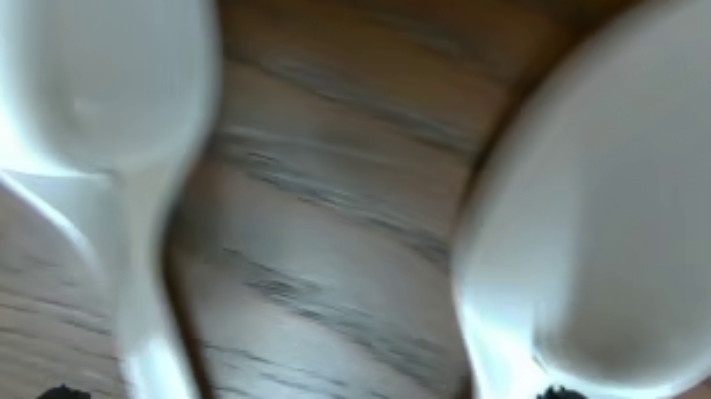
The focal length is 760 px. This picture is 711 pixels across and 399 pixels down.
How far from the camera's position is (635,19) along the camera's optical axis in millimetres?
91

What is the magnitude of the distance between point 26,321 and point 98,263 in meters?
0.017

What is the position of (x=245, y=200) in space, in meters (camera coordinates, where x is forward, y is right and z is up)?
(0.103, -0.015, 0.000)

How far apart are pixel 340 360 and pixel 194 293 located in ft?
0.080

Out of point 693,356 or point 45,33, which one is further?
point 693,356

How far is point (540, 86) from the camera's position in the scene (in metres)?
0.096

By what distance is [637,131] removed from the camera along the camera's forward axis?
9.5cm

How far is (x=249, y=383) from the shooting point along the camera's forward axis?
11.7cm

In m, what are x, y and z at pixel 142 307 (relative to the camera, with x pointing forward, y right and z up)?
(0.110, -0.031, -0.016)

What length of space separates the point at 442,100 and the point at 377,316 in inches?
1.35

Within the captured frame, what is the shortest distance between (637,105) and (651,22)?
1.0cm

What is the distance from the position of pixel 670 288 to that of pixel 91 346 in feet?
0.274

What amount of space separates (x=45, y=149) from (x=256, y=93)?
0.094ft

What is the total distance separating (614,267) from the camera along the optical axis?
0.339 feet

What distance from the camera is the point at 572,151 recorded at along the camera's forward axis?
0.315ft

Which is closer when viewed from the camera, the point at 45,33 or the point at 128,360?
the point at 45,33

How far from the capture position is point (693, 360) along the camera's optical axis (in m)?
0.112

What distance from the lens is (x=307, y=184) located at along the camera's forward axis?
0.102m

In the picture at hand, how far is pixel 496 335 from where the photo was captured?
11.0cm

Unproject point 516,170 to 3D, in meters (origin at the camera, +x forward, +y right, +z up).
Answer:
(0.098, 0.020, 0.004)
